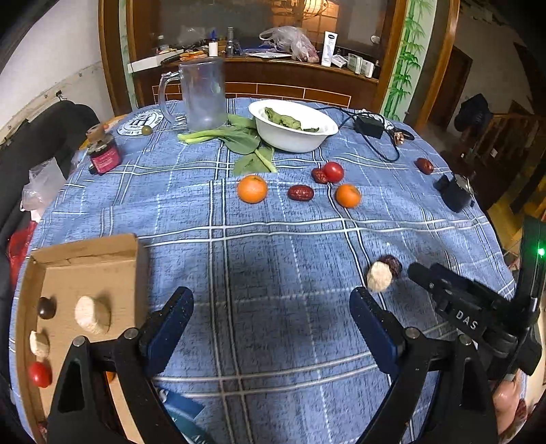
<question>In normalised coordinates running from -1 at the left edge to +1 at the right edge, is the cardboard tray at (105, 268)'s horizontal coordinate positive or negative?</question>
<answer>Negative.</answer>
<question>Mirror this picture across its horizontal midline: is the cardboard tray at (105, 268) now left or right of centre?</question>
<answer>Left.</answer>
